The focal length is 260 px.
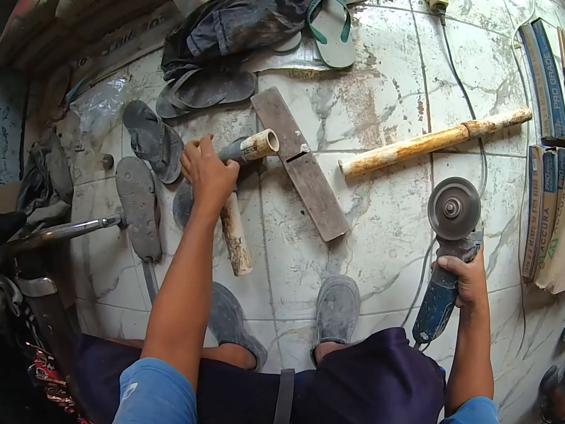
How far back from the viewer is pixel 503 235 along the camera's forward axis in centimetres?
51.7

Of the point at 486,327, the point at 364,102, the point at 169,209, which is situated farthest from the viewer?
the point at 169,209

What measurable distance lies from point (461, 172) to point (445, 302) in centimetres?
35.4

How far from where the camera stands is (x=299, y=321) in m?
0.616

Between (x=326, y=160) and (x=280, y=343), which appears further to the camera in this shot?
(x=280, y=343)

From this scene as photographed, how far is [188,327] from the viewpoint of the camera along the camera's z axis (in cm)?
29.5

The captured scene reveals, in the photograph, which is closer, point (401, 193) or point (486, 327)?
point (486, 327)

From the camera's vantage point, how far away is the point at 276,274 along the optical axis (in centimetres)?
60.2

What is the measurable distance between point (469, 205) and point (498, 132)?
40.7 cm

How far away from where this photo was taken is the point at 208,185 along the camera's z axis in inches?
15.73

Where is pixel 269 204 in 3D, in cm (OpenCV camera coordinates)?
(-2.8, -1.6, 57.6)

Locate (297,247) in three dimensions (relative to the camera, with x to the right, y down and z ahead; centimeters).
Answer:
(3.4, 8.1, 58.4)

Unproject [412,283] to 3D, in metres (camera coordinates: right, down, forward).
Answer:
(0.318, 0.179, 0.562)

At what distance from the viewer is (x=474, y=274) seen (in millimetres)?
306

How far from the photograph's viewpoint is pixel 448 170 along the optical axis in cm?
51.9

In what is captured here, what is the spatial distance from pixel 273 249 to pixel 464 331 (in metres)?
0.435

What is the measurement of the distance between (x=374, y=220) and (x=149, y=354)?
1.676ft

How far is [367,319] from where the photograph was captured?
596 millimetres

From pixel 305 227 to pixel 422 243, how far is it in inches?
11.25

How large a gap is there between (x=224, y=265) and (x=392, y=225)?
41.1cm

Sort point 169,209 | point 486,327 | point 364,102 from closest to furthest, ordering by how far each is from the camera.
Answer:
point 486,327 < point 364,102 < point 169,209

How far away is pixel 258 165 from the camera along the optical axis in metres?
0.566

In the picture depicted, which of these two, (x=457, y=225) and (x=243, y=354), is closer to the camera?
(x=457, y=225)
